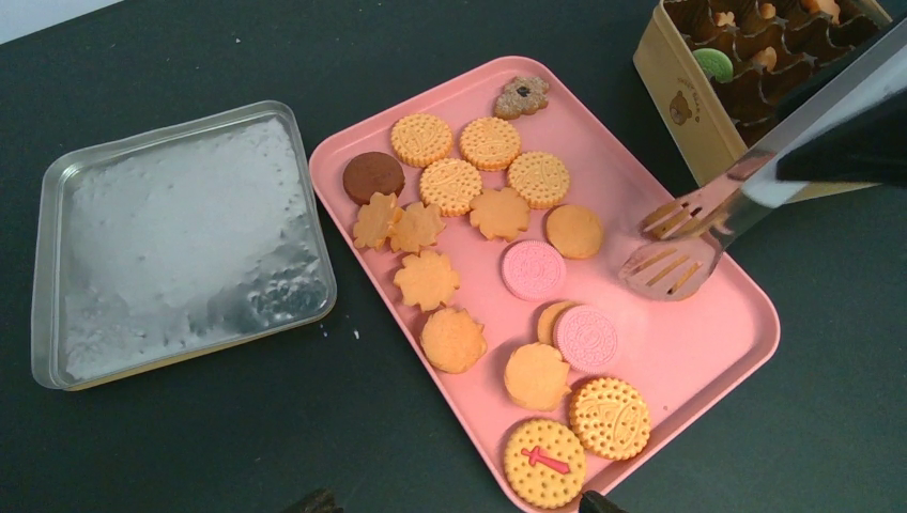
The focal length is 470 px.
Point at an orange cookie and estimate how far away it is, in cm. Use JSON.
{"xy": [609, 410], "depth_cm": 27.9}
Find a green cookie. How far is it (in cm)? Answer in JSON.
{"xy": [712, 61], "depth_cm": 36.1}
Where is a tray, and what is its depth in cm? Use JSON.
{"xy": [184, 262], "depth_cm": 31.9}
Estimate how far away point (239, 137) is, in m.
0.36
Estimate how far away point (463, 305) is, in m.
0.31
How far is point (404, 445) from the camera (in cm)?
28.0
